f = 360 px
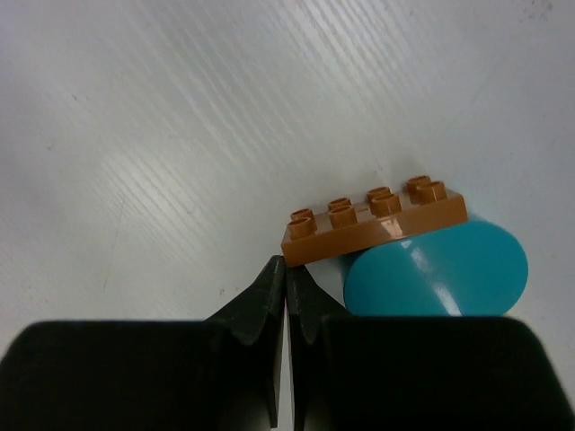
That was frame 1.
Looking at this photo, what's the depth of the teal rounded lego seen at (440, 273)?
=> 12.2 cm.
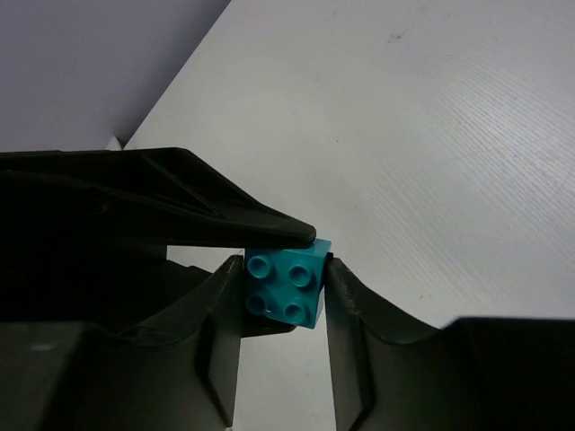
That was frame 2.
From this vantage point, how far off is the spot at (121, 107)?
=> 63.1 cm.
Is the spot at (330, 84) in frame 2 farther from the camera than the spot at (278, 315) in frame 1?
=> Yes.
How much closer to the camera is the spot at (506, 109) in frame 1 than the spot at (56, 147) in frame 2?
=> 49.0 cm.
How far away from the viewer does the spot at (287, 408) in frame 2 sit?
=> 35.7 cm.
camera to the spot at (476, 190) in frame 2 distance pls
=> 29.6 cm.
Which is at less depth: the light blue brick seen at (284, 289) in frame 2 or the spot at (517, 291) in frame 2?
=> The light blue brick seen at (284, 289) in frame 2.
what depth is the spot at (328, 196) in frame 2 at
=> 37.6 cm.
